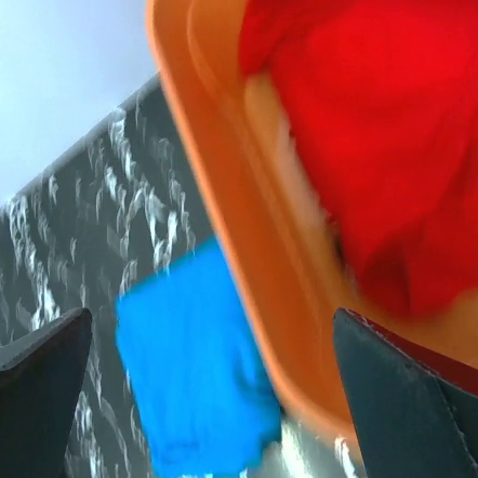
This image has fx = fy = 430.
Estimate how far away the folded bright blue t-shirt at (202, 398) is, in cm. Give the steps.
True span: about 21.3 cm
Opposite edges: (156, 275), (231, 476)
Apparent span = sqrt((231 - 156)^2 + (476 - 275)^2) = 215 px
Distance = focal length * true span / apparent span = 430 * 21.3 / 215 = 42.6 cm
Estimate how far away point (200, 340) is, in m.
0.405
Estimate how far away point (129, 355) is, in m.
0.475
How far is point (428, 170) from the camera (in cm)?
30.0
